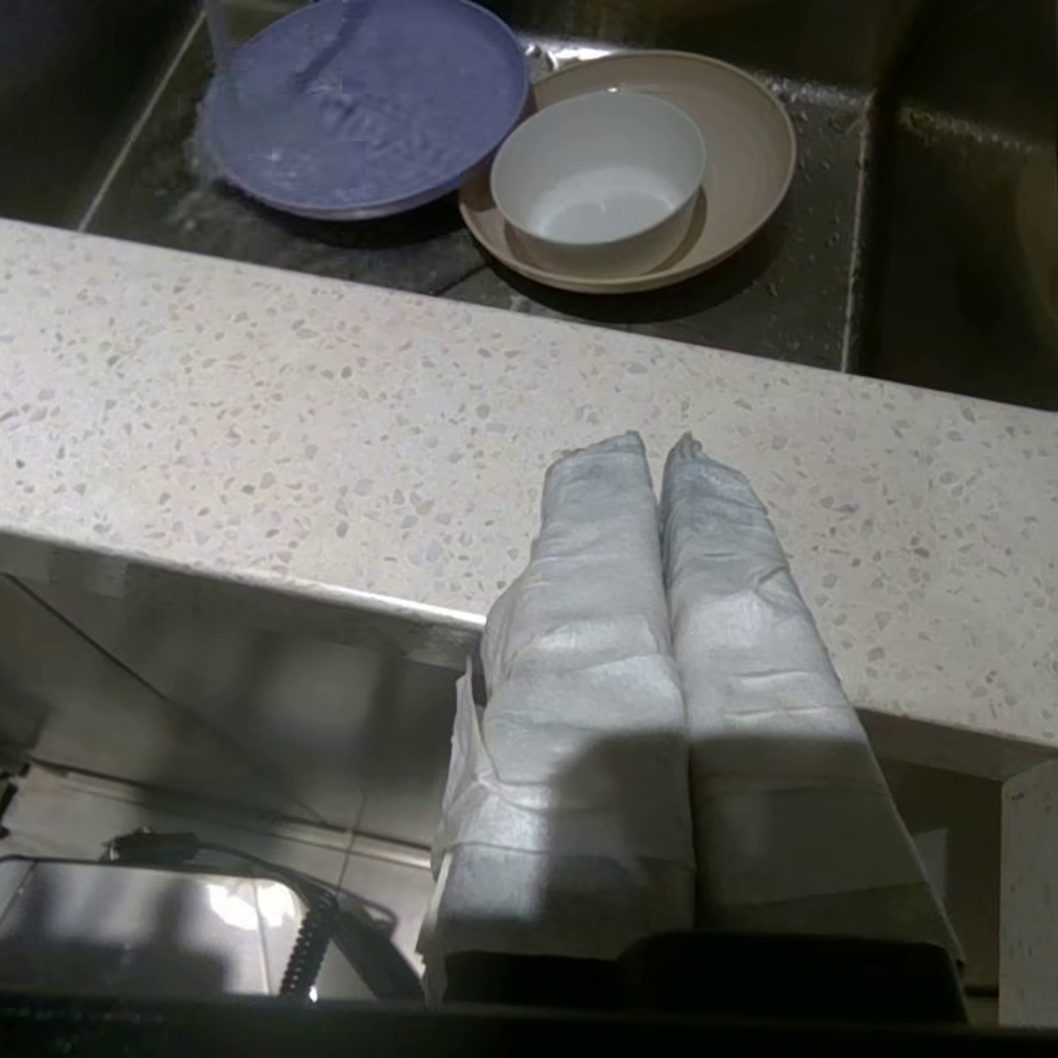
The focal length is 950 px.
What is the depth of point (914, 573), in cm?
23.8
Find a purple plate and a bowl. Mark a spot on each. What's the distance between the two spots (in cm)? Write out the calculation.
Purple plate: at (368, 97), depth ≈ 57.7 cm
Bowl: at (595, 174), depth ≈ 56.7 cm
Gap in the image plane ≈ 14.7 cm
Depth gap = 57.7 − 56.7 = 1.0 cm
Distance = √(gap in the image plane² + depth gap²) = √(14.7² + 1.0²) = 14.7 cm
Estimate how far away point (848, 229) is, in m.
0.566
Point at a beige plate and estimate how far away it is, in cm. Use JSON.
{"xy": [733, 108], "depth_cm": 56.6}
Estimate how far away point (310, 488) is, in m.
0.247
